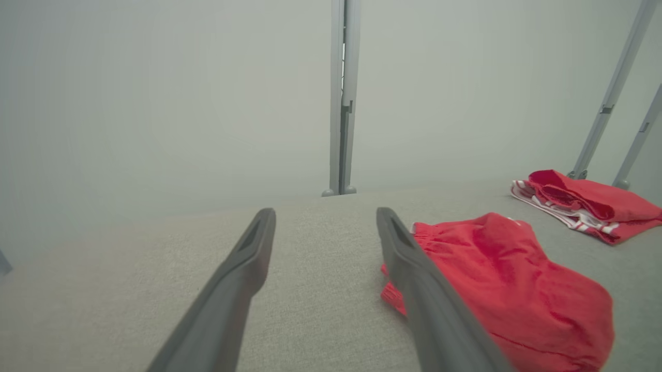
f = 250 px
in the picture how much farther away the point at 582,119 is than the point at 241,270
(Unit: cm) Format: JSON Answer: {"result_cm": 84.1}
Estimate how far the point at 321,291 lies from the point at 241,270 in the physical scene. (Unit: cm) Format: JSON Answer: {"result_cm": 19.6}
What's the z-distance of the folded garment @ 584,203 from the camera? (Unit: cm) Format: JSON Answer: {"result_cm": 37.3}
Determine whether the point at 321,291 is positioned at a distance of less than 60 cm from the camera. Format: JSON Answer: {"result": true}
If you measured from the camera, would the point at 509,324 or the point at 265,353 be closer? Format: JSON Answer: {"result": "point at 509,324"}
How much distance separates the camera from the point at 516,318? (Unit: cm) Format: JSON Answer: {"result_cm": 16.7}
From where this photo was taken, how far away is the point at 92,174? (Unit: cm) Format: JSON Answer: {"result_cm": 60.9}
